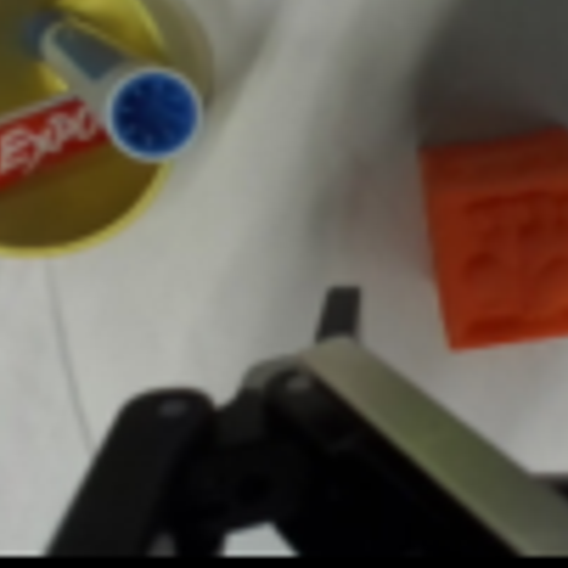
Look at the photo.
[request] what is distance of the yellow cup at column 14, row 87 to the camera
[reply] That's 9.2 inches.
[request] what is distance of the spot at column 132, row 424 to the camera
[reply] That's 4.1 inches.
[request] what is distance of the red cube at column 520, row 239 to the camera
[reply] That's 7.9 inches.
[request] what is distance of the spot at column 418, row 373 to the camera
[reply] That's 10.9 inches.
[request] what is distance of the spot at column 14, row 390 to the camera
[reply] That's 11.9 inches.
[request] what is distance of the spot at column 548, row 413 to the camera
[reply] That's 10.9 inches.
